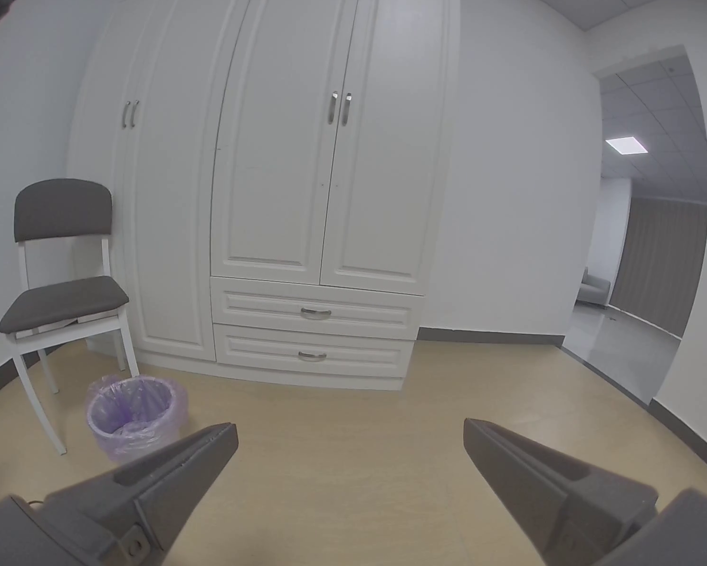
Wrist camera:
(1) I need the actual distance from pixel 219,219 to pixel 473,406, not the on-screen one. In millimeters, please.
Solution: 1263
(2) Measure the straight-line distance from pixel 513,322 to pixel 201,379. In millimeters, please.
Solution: 1997
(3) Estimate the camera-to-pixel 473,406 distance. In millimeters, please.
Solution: 950
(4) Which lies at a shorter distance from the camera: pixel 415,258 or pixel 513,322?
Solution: pixel 415,258
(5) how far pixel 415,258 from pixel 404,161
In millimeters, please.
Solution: 335
